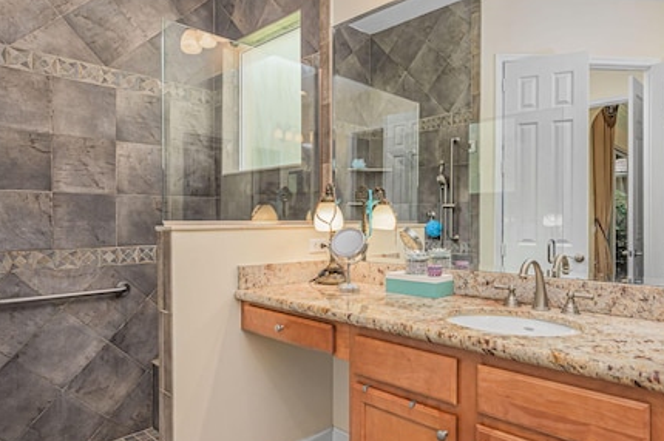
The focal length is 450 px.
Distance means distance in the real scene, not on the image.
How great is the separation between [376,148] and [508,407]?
4.61ft

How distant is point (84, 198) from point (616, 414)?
102 inches

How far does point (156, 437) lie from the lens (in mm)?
2634

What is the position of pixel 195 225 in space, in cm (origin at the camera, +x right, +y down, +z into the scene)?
(-54, 2, 189)

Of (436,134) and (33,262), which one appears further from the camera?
(33,262)

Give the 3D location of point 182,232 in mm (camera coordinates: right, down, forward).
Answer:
(-560, 45, 1811)

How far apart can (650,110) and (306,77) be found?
1.66m

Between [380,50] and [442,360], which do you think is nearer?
[442,360]

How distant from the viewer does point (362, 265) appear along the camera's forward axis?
2210mm

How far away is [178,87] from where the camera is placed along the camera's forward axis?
92.0 inches

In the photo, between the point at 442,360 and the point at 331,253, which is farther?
the point at 331,253

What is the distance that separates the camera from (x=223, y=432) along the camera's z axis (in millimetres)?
1927

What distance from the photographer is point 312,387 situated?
2231 millimetres

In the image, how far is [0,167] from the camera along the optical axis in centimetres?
233

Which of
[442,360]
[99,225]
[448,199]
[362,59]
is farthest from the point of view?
[99,225]

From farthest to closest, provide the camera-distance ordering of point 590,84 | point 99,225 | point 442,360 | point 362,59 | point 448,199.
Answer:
point 99,225 → point 362,59 → point 448,199 → point 590,84 → point 442,360

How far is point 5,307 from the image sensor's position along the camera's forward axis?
7.59ft

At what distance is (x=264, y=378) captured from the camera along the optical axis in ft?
6.75

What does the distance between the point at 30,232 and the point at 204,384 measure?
124cm

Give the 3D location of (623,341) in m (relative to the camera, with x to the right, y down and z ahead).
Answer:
(0.72, 0.30, 1.02)

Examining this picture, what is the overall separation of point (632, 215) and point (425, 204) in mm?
823

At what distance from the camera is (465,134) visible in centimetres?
176

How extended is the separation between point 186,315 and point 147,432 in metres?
1.28
